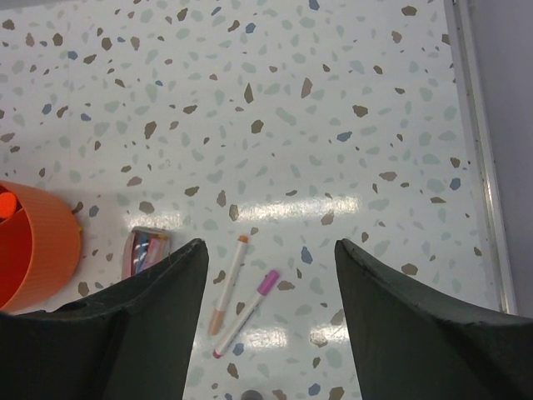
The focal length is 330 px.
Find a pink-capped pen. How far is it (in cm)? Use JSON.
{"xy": [231, 331], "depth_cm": 38.7}
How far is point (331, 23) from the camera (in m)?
0.424
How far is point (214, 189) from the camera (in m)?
0.413
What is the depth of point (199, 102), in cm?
42.5
